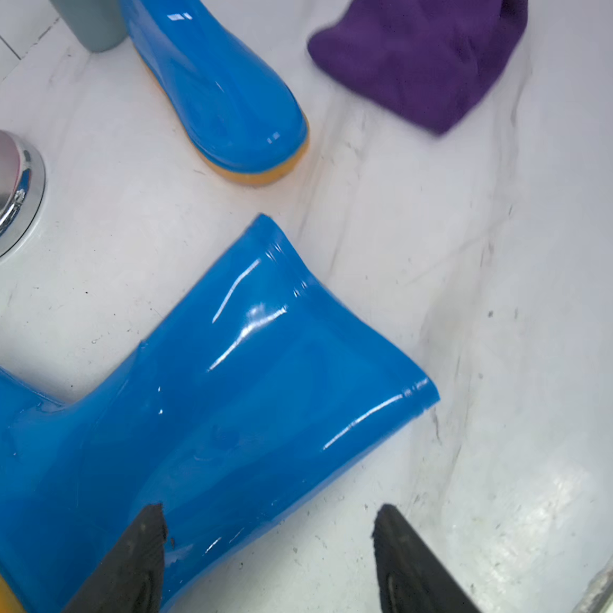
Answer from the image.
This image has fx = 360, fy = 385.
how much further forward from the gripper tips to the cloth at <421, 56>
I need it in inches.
9.8 in
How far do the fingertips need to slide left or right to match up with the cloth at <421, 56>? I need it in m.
0.121 m right
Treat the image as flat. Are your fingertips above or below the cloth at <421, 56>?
below
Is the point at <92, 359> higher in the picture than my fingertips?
yes
